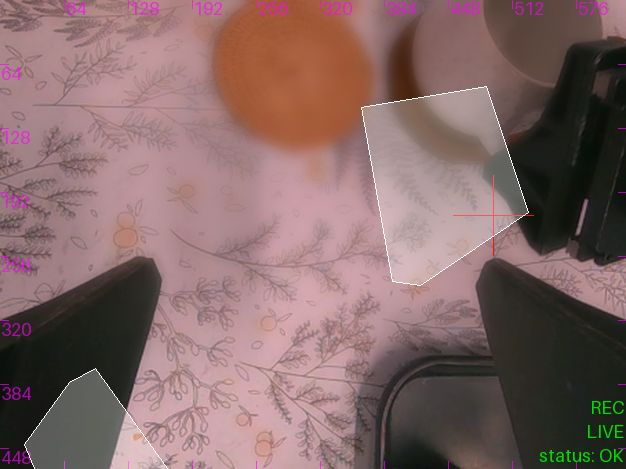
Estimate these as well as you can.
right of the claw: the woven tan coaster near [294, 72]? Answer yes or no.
no
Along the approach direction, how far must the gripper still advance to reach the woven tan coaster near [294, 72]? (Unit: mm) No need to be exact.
190
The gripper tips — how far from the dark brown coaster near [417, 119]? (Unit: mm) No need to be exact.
214
